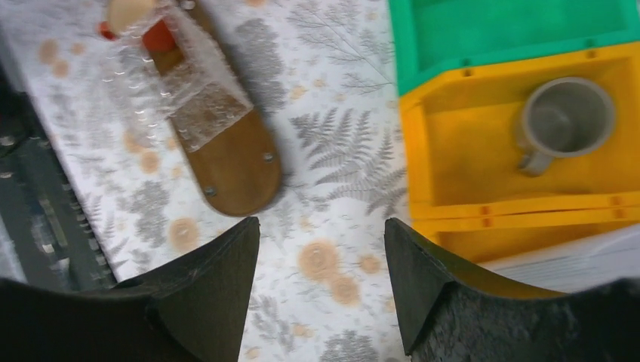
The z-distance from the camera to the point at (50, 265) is 43.4 cm.
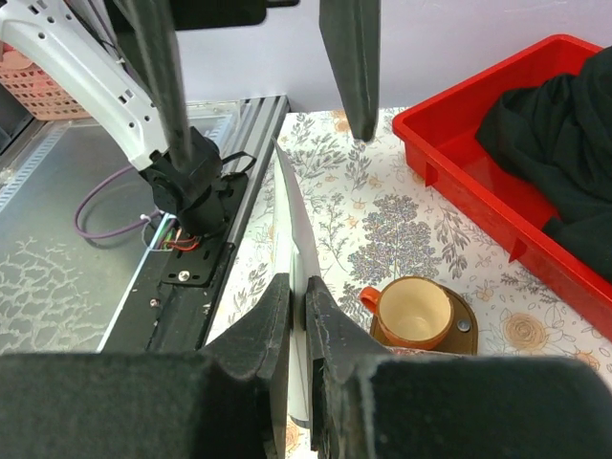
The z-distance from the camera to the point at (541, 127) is 49.9 cm.
